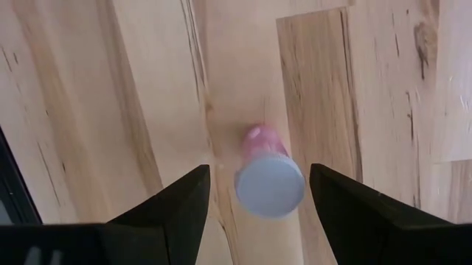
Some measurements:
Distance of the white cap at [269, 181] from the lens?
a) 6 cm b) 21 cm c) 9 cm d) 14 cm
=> c
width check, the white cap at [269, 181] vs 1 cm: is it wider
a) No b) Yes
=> b
